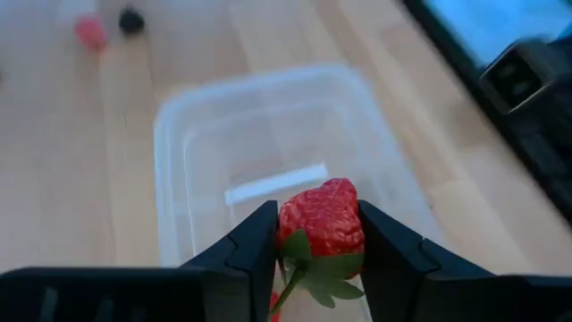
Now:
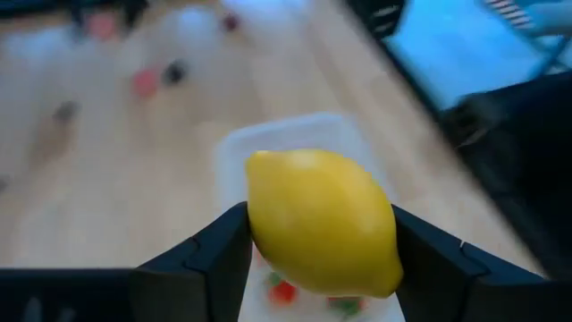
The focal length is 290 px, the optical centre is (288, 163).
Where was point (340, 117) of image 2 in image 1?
[345, 76]
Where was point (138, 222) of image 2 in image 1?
[76, 214]
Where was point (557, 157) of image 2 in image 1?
out of view
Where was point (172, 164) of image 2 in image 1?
[123, 137]
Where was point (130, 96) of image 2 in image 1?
[74, 50]
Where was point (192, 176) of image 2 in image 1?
[149, 154]
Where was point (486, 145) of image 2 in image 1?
[541, 112]
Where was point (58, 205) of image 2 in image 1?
out of view
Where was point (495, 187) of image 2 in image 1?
[550, 169]
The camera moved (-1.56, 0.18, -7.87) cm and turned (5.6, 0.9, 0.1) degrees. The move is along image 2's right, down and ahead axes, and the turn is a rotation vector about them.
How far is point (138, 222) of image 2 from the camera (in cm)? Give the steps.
Match in image 1: (76, 214)
Lens distortion: small
Without the rotation = (76, 214) rotated by (-5.6, -0.9, -0.1) degrees = (64, 245)
Disparity in x = 64 - 138 = -74 px
Pixels from centre = 64 - 288 = -224 px
Depth = (focal length * move right - pixels from centre * move ahead) / disparity = (290 * (-1.56) - (-224) * (-7.87)) / (-74) = (-452.4 - 1762.88) / (-74) = -2215.28 / (-74) = 29.9 cm
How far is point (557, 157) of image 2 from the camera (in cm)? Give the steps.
Match in image 1: out of view, so can't triangulate
Estimated depth ≈ 31.6 cm
